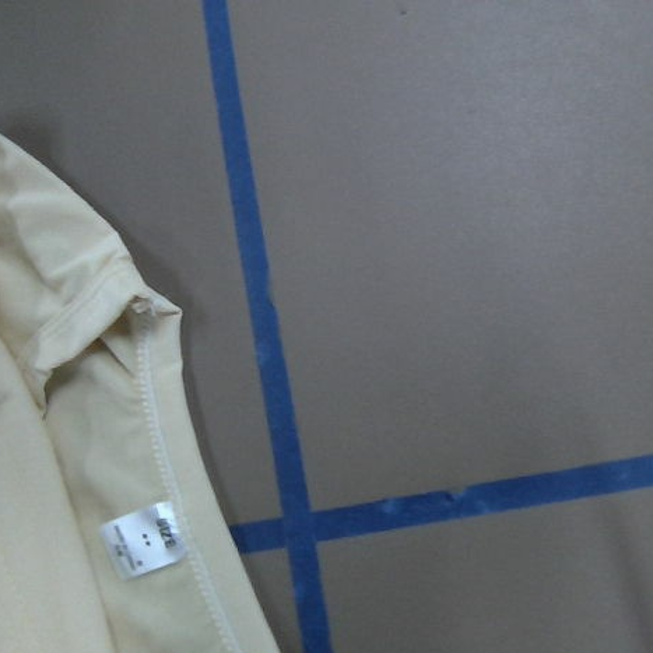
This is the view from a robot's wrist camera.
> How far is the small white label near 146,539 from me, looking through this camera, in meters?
0.220
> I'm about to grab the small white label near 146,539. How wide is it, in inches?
1.0
